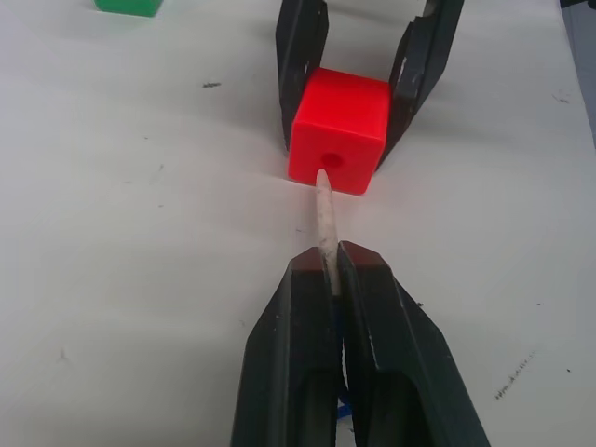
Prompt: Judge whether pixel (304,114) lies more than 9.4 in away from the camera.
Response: No

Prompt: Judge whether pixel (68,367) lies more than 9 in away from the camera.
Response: No

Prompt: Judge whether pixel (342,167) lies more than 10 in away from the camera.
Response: No

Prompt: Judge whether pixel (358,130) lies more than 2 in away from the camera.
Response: Yes

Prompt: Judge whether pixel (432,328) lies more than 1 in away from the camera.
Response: Yes

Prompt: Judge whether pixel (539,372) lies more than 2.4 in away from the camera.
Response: Yes

